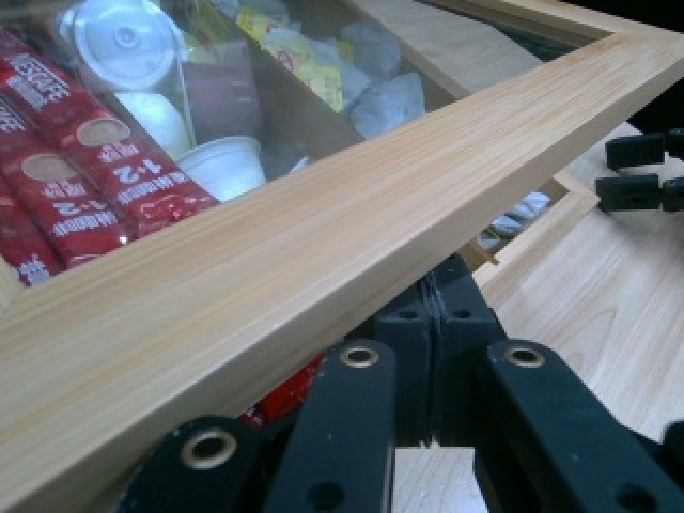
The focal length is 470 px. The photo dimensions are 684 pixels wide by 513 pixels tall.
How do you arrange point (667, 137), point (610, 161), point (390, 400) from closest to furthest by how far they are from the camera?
1. point (390, 400)
2. point (667, 137)
3. point (610, 161)

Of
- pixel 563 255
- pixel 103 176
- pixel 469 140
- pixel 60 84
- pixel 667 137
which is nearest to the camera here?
pixel 469 140

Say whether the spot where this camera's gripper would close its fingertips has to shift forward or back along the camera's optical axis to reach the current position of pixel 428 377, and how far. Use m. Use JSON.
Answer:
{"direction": "back", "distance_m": 0.032}

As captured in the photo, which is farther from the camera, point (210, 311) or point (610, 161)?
point (610, 161)

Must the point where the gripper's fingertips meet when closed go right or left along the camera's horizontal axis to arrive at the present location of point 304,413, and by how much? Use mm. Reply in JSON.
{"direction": "left", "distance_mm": 21}

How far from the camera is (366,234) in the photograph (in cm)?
8.4

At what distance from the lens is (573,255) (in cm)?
29.1

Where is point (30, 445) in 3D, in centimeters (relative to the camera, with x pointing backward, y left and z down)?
(-5.8, 3.8, 2.3)

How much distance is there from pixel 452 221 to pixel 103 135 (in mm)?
119

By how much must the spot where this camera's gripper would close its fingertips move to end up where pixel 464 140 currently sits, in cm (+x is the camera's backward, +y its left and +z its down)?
(-0.3, -1.5, -3.7)

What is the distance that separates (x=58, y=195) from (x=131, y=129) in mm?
33

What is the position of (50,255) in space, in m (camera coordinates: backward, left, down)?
(-0.122, 0.074, 0.000)

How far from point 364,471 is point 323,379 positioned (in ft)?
0.061

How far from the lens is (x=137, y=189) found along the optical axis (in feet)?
0.450

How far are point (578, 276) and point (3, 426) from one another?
0.290 metres

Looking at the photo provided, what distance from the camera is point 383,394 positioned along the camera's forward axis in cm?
6.4

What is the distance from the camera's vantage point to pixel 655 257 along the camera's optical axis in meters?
0.309

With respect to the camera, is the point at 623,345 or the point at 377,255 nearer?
the point at 377,255

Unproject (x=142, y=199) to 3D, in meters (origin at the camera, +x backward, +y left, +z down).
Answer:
(-0.136, 0.057, -0.016)

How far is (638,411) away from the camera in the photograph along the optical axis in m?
0.230

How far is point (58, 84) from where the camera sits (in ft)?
0.551

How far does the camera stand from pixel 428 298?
8.7 centimetres

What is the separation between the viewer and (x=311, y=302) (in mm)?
73

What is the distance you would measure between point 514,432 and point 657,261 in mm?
315

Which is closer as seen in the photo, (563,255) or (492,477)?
(492,477)

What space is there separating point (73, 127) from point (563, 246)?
10.72 inches

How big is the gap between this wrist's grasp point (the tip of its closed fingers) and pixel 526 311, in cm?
16.7
